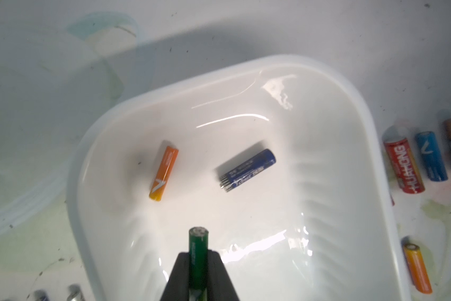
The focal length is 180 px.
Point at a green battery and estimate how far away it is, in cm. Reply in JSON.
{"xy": [199, 233], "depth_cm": 8.9}
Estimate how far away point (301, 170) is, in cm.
15.3
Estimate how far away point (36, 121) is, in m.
0.145
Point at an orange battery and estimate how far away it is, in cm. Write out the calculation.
Location: (170, 152)
Endpoints: (153, 200), (172, 148)
Size in pixels = sqrt((172 - 153)**2 + (200 - 148)**2) = 55 px
True size ~ 4.2 cm
Depth = focal length * true size / size in pixels = 180 * 4.2 / 55 = 13.7 cm
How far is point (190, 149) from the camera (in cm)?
14.7
